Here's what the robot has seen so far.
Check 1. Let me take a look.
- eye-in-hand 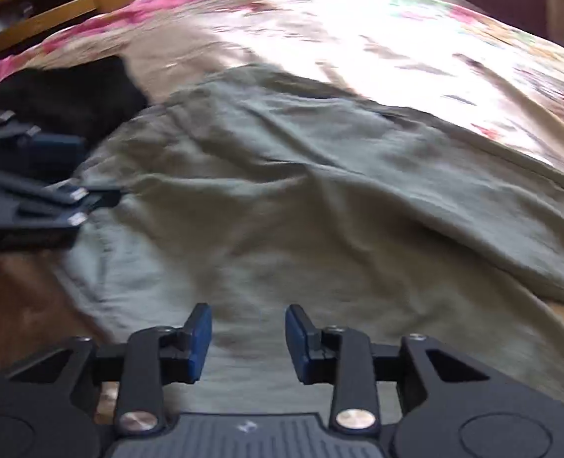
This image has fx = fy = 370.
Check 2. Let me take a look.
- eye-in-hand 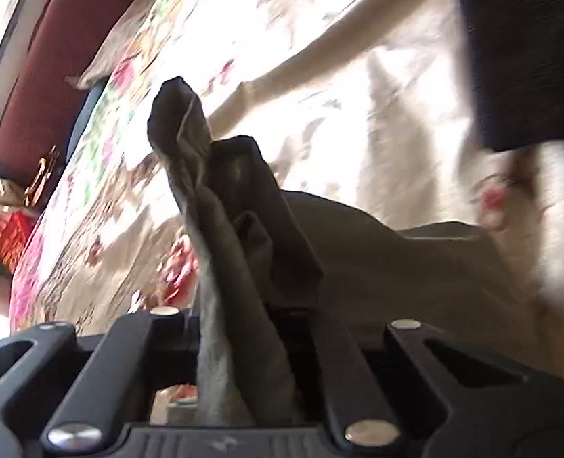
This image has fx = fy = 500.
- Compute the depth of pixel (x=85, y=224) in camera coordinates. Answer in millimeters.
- 1014 mm
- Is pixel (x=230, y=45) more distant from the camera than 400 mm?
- Yes
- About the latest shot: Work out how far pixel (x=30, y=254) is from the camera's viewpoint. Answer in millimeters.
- 1509 mm
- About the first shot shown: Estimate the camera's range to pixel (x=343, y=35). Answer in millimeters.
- 579 mm
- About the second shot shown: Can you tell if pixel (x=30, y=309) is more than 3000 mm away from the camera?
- No
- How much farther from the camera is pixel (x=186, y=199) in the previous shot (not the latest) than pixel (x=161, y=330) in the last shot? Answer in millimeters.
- 168 mm
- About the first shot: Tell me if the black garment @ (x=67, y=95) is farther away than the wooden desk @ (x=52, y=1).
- No
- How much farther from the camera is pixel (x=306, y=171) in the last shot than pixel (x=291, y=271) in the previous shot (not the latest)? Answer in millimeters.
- 205 mm
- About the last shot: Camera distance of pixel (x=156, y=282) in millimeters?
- 624 mm
